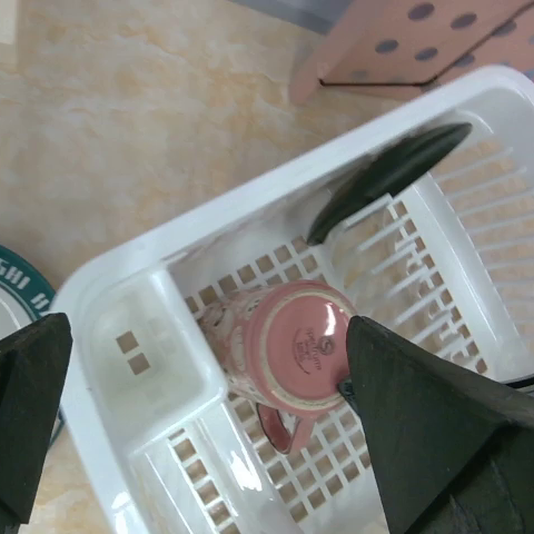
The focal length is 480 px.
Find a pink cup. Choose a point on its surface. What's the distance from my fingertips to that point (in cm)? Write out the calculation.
Where the fingertips would meet: pixel (204, 329), depth ≈ 14.9 cm
Pink cup: pixel (277, 327), depth ≈ 29.9 cm
Ahead = object depth − fingertip depth = 29.9 − 14.9 = 15.0 cm
Right of the fingertips ≈ 4.5 cm
Down from the fingertips ≈ 1.8 cm
Total distance = √(ahead² + right² + down²) = √(15.0² + 4.5² + 1.8²) = 15.8 cm
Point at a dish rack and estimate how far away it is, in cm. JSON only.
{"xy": [486, 261], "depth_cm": 46.8}
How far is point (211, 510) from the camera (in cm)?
38.9
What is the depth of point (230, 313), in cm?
33.2
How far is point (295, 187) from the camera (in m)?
0.295
